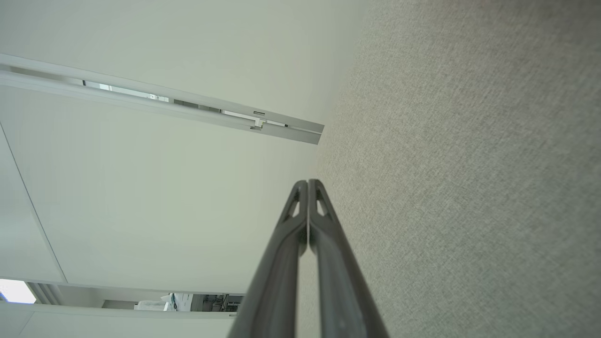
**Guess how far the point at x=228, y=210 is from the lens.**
roughly 36.8 inches

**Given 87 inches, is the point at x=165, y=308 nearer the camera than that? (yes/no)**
yes

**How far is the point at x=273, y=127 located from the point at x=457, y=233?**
roughly 26.4 inches

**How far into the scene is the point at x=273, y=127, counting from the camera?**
roughly 30.3 inches

